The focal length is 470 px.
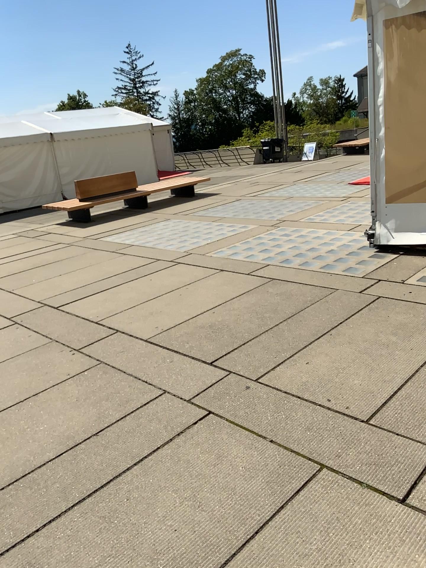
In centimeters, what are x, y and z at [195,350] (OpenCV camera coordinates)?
(-12, 53, 348)

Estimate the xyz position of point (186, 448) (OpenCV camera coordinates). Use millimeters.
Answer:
(-132, 876, 2441)

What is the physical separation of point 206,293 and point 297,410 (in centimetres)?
223

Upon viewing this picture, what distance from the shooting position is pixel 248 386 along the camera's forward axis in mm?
2936

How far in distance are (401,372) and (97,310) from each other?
2.87 meters

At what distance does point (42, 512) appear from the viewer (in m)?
2.12

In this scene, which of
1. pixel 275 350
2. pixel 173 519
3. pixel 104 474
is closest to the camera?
pixel 173 519

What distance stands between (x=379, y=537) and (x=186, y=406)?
1.30m

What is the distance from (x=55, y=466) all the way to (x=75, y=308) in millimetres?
2493

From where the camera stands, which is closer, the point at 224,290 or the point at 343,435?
the point at 343,435

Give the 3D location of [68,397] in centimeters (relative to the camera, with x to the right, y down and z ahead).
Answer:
(-93, 77, 307)

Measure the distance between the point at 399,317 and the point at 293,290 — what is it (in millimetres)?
1104

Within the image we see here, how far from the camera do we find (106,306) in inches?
185

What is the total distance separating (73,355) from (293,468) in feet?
6.93

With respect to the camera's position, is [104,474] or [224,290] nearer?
[104,474]

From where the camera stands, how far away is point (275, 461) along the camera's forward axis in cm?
226

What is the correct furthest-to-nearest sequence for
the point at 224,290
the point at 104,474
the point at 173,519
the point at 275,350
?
the point at 224,290
the point at 275,350
the point at 104,474
the point at 173,519

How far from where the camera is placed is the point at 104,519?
204 centimetres

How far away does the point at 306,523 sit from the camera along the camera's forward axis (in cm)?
189

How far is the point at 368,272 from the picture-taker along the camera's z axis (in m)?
4.70

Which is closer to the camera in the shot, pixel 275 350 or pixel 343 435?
pixel 343 435

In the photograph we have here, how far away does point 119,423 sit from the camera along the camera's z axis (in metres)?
2.71

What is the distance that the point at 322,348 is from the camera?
3.30m
